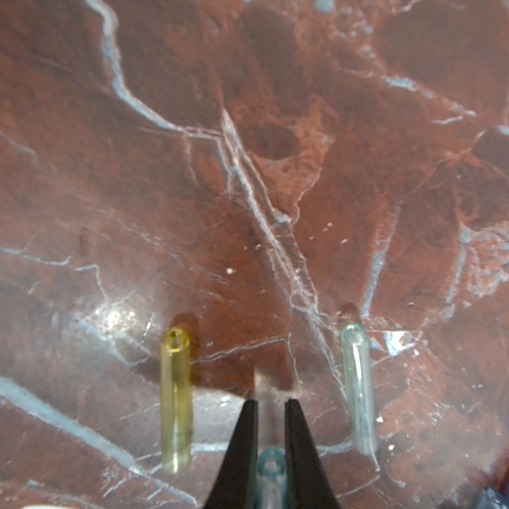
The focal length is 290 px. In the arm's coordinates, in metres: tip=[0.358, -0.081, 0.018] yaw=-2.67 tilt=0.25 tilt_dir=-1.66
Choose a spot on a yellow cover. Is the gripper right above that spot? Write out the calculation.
Yellow cover: at (177, 401)
Going straight down, the gripper lands at: (267, 396)
Error right in the image: about -0.031 m
Error up in the image: about 0.006 m
Image right, in the arm's axes = (cos(yaw), sin(yaw)) = (cos(-2.67), sin(-2.67)) = (-0.891, -0.454)
Image up, in the arm's axes = (-sin(yaw), cos(yaw)) = (0.454, -0.891)
Move = error right * image right + error up * image up = -0.031 * (-0.891, -0.454) + 0.006 * (0.454, -0.891) = (0.030, 0.009) m
Goal = tip + move = (0.358, -0.081) + (0.030, 0.009) = (0.388, -0.072) m
Length of the move = sqrt(0.030^2 + 0.009^2) = 0.031 m
Lined up (within 0.02 m)? 0.031 >= 0.02, so no
